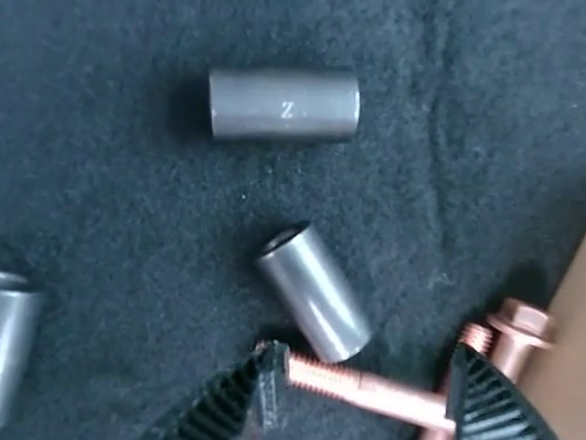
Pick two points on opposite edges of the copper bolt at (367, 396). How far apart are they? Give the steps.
Actual span ≈ 1.1 cm
Edges: (364, 409), (375, 375)
Span in the image = √((375 − 364)² + (409 − 375)²) = 36 px
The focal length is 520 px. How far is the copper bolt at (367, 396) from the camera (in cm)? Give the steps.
Depth = focal length × actual span ÷ span in the image = 520 × 1.1 ÷ 36 = 15.9 cm
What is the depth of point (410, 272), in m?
0.174
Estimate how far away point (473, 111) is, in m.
0.172
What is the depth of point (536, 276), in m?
0.189
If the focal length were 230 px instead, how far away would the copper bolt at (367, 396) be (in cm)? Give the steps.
Depth = focal length × actual span ÷ span in the image = 230 × 1.1 ÷ 36 = 7.0 cm
